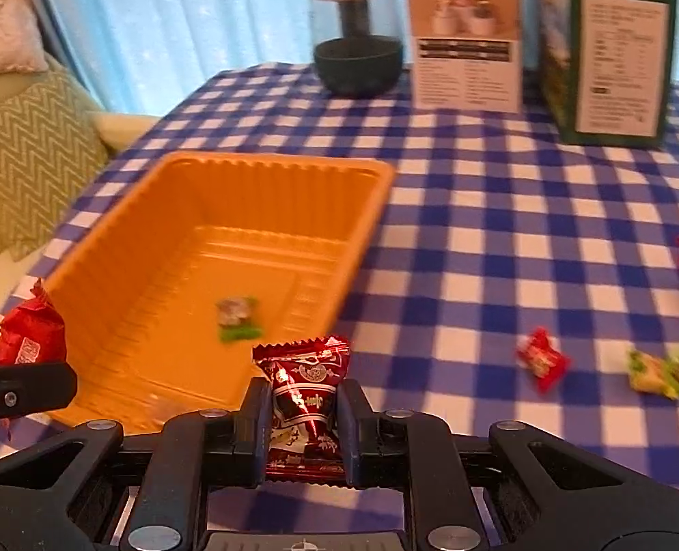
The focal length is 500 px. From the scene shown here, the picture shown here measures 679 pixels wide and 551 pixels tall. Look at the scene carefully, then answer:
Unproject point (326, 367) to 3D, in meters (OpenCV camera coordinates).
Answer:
(-0.004, 0.027, 0.146)

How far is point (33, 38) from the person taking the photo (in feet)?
3.662

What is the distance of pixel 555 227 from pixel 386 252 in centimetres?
14.9

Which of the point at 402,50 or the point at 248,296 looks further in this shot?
the point at 402,50

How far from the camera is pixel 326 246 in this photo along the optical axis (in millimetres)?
426

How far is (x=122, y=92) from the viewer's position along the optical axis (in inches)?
52.76

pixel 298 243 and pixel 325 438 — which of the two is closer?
pixel 325 438

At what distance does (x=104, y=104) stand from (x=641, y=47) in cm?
142.5

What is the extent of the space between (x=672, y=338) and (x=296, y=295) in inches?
11.16

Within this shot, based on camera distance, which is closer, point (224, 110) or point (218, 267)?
point (218, 267)

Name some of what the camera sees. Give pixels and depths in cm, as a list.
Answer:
- dark red candy packet [305,398]: 13.7 cm
- small green candy [237,319]: 35.2 cm
- dark round jar [358,36]: 63.4 cm
- green box [613,50]: 42.6 cm
- white box [466,36]: 53.5 cm
- small red candy [542,360]: 29.3 cm

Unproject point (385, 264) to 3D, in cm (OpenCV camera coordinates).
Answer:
(3.6, -0.9, 40.1)

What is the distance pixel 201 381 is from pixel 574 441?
9.55 inches

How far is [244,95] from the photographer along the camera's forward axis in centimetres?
71.7

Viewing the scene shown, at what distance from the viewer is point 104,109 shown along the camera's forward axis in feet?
4.483

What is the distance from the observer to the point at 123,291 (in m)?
0.385

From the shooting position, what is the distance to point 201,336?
0.365 metres

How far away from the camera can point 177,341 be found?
363 mm
